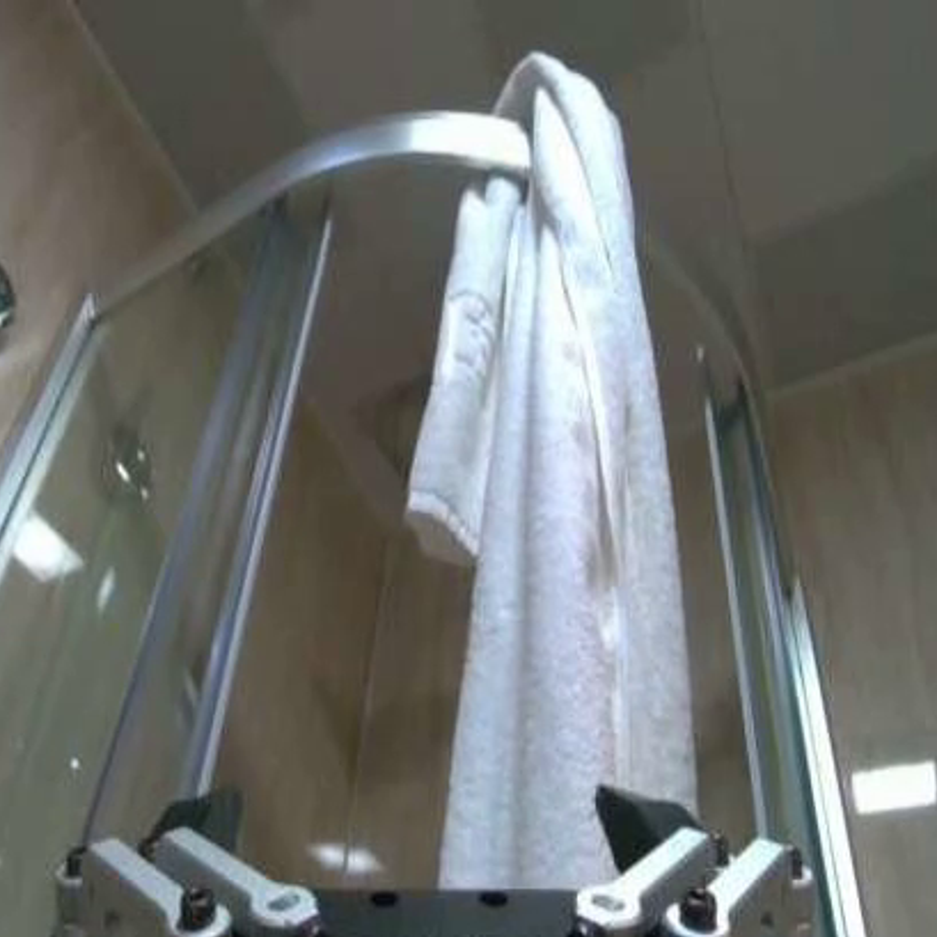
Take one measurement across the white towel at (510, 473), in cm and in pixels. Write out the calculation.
Actual span ≈ 22.0 cm
Opposite edges: (410, 483), (665, 460)
Span in pixels = √((665 - 410)² + (483 - 460)²) = 256 px
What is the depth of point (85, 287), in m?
1.135
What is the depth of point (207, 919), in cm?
12.9
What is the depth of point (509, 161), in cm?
84.6
